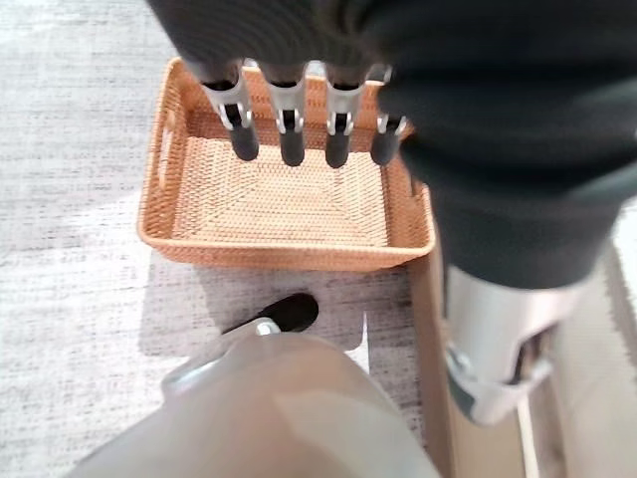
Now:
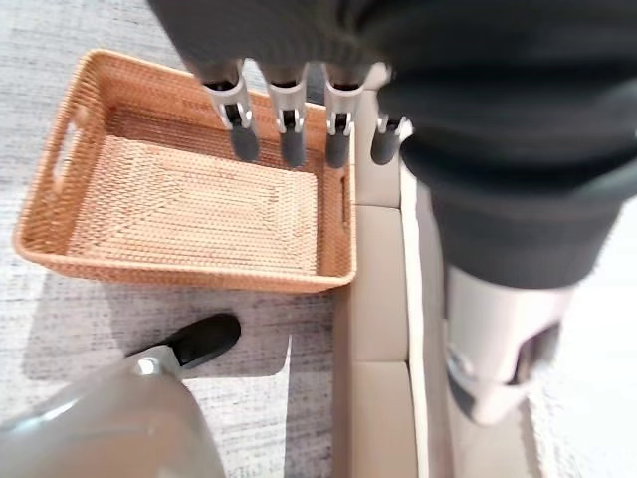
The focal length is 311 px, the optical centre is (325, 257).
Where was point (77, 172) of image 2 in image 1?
[172, 171]
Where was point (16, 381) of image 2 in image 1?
[135, 358]
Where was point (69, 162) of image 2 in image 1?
[166, 162]
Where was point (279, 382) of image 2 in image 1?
[359, 356]
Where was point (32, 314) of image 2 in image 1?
[142, 299]
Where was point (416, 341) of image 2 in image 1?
hidden
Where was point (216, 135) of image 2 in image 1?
hidden
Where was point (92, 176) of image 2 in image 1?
[182, 174]
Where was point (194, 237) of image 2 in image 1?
[273, 222]
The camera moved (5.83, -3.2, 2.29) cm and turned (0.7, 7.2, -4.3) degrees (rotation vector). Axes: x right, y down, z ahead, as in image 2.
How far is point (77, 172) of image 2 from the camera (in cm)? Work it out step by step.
In image 1: (172, 171)
Lens distortion: small
Without the rotation = (172, 171) rotated by (-0.7, -7.2, 4.3) degrees = (128, 155)
Parallax in x = 128 - 77 = 51 px
Pixels from centre = 128 - 325 = -197 px
Depth = (focal length * move right - pixels from centre * move ahead) / parallax = (311 * 5.83 - (-197) * 2.29) / 51 = (1813.13 - (-451.13)) / 51 = 2264.26 / 51 = 44.4 cm
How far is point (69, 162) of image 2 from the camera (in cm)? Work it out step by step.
In image 1: (166, 162)
Lens distortion: small
Without the rotation = (166, 162) rotated by (-0.7, -7.2, 4.3) degrees = (122, 145)
Parallax in x = 122 - 69 = 53 px
Pixels from centre = 122 - 325 = -203 px
Depth = (focal length * move right - pixels from centre * move ahead) / parallax = (311 * 5.83 - (-203) * 2.29) / 53 = (1813.13 - (-464.87)) / 53 = 2278 / 53 = 43.0 cm
